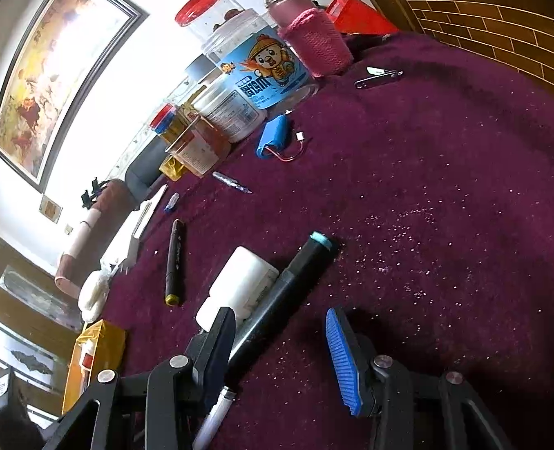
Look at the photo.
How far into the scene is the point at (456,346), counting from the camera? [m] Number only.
0.077

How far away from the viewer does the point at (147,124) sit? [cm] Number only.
154.7

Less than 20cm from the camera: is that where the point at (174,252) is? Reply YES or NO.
NO

